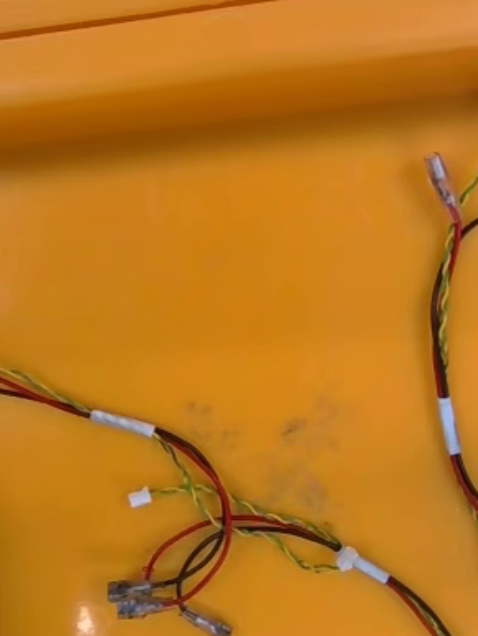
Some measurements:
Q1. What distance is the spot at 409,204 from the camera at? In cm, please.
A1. ~22.4 centimeters

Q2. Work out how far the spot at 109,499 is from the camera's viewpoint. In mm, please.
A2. ~244 millimeters

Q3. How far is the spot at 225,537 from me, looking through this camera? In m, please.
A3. ~0.241 meters

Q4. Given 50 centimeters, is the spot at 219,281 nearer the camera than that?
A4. Yep

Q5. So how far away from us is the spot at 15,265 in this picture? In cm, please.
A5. ~22.5 centimeters

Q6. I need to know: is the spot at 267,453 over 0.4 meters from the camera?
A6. Nope

